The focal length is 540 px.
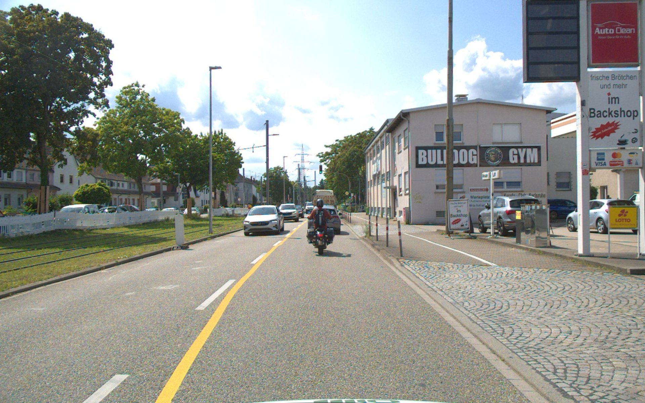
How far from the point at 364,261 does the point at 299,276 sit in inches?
149

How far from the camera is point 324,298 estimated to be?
337 inches

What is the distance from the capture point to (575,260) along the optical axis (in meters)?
12.7

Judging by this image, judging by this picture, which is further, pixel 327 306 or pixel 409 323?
pixel 327 306

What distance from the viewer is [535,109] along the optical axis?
37.2 metres

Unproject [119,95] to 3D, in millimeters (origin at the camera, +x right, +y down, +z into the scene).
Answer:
(-17435, -8191, 45306)

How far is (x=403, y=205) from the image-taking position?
4109cm

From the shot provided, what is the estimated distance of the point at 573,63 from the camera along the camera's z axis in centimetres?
1332

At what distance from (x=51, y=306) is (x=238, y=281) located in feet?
10.3

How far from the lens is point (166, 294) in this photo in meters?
8.94

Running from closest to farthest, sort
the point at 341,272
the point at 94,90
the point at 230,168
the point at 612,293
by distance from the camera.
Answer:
the point at 612,293 → the point at 341,272 → the point at 94,90 → the point at 230,168

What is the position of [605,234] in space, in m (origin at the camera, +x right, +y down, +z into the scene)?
(11.21, 1.39, 21.90)

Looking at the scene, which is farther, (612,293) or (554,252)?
(554,252)

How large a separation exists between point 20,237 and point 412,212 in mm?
23490

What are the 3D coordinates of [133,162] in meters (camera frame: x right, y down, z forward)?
(-16.37, -2.88, 45.65)

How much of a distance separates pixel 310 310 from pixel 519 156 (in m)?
32.6

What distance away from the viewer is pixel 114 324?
6.77 m

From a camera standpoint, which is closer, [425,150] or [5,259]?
[5,259]

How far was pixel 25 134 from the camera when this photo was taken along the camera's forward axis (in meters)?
27.0

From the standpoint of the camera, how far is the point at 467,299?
8.49 m

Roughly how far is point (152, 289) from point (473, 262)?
745 cm

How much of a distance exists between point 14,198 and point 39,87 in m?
36.3

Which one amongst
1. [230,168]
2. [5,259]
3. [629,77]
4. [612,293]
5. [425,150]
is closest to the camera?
[612,293]
